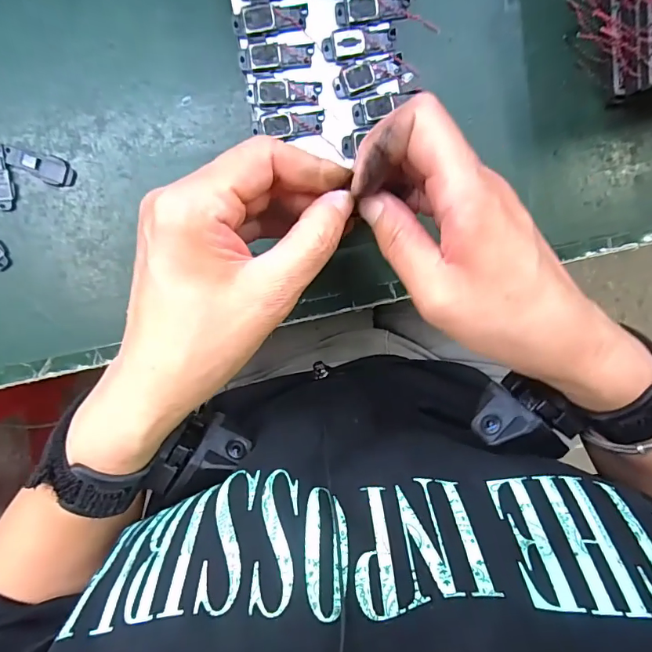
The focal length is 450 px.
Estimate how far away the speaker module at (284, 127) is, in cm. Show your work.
Opposite edges: (253, 127), (322, 123)
True size ≈ 3.8 cm
Size in pixels = √((322 - 253)² + (127 - 123)²) = 69 px
Distance from the camera = focal length · true size / size in pixels = 450 · 3.8 / 69 = 24.8 cm
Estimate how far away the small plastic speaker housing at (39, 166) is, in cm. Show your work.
Opposite edges: (3, 153), (76, 177)
True size ≈ 4.6 cm
Size in pixels = √((76 - 3)² + (177 - 153)²) = 77 px
Distance from the camera = focal length · true size / size in pixels = 450 · 4.6 / 77 = 26.9 cm
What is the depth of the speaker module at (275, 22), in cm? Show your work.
Opposite edges: (233, 23), (308, 12)
True size ≈ 3.9 cm
Size in pixels = √((308 - 233)² + (23 - 12)²) = 76 px
Distance from the camera = focal length · true size / size in pixels = 450 · 3.9 / 76 = 23.1 cm
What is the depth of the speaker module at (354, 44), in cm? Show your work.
Opposite edges: (320, 48), (396, 38)
True size ≈ 4.1 cm
Size in pixels = √((396 - 320)² + (48 - 38)²) = 77 px
Distance from the camera = focal length · true size / size in pixels = 450 · 4.1 / 77 = 24.0 cm
